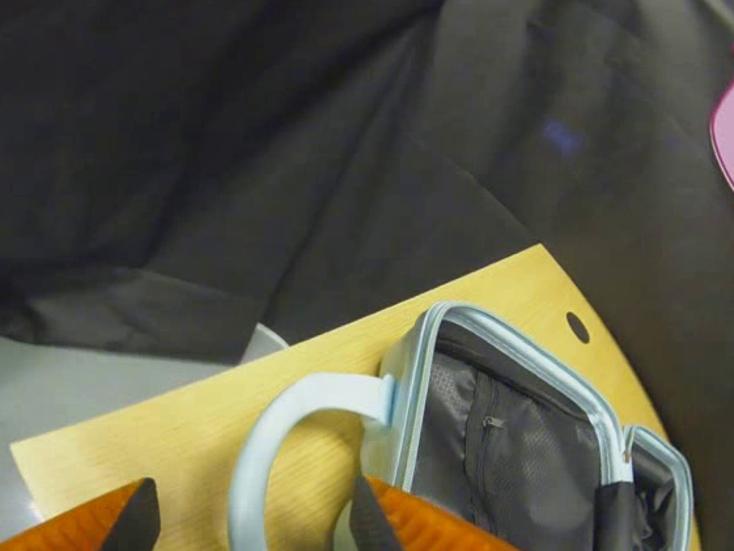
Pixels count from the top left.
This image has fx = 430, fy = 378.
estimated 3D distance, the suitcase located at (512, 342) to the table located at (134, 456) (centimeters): 23.5
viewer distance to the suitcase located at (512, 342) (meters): 0.267
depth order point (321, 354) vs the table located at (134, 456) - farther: point (321, 354)
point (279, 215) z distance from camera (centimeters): 73.0
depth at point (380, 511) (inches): 4.3
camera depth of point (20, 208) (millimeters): 402
